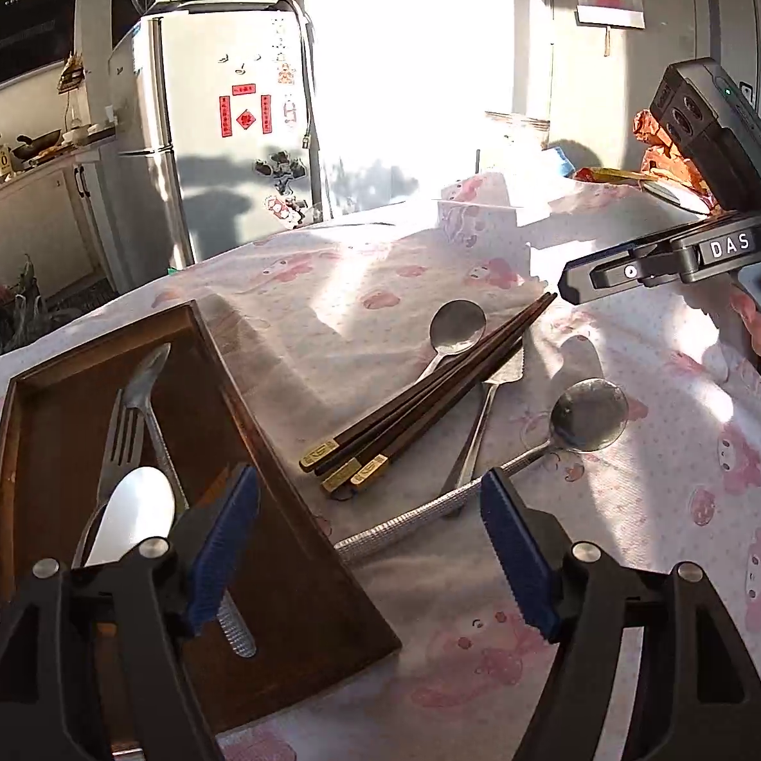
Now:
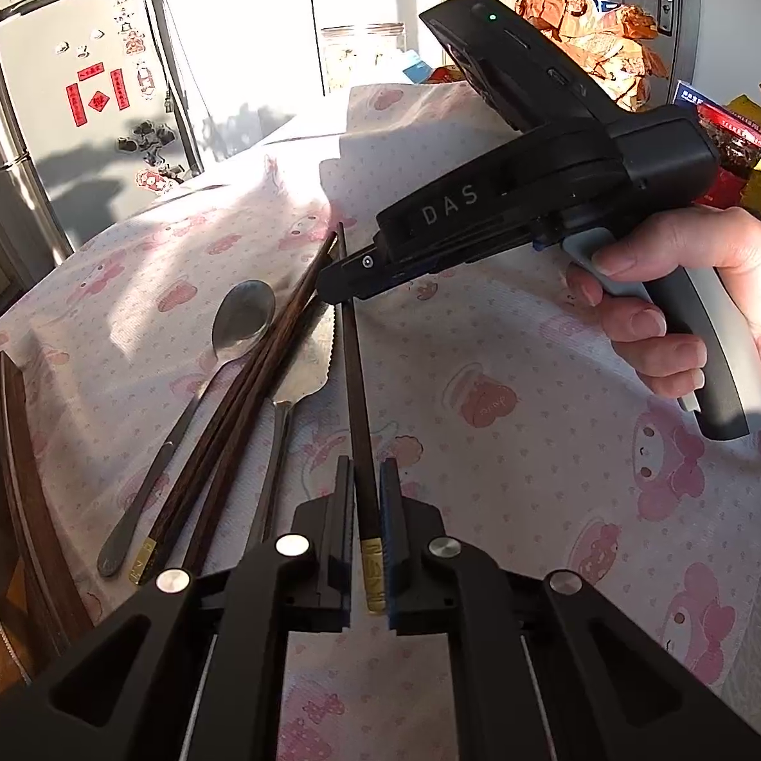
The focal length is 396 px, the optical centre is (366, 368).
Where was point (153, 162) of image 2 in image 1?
[282, 191]
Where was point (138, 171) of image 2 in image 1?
[267, 196]
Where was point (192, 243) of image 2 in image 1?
[381, 264]
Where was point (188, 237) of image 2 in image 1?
[375, 258]
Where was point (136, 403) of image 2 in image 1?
[362, 369]
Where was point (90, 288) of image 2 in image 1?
[278, 277]
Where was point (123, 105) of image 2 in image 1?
[266, 130]
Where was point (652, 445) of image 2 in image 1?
[728, 451]
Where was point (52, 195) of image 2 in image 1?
[185, 194]
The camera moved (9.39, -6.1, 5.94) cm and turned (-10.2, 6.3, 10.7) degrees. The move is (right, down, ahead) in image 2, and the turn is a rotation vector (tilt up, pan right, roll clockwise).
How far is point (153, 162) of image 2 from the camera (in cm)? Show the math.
In image 1: (282, 191)
Lens distortion: too large to triangulate
Estimated depth ~ 71.6 cm
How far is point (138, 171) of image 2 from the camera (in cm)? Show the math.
In image 1: (267, 196)
Lens distortion: too large to triangulate
Estimated depth ~ 69.7 cm
